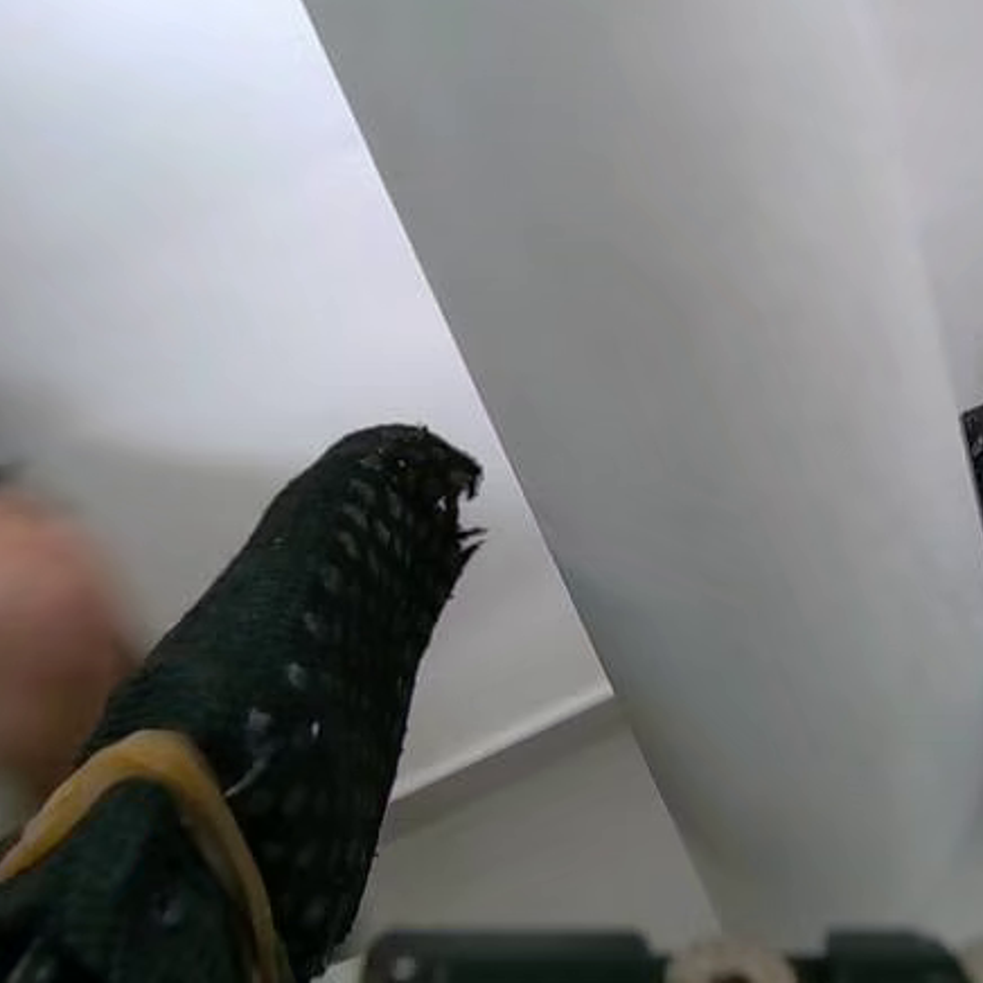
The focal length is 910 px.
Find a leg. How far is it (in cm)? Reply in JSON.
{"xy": [659, 400], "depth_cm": 6.4}
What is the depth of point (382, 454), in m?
0.088
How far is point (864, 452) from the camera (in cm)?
6.4
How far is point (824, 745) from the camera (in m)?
0.074
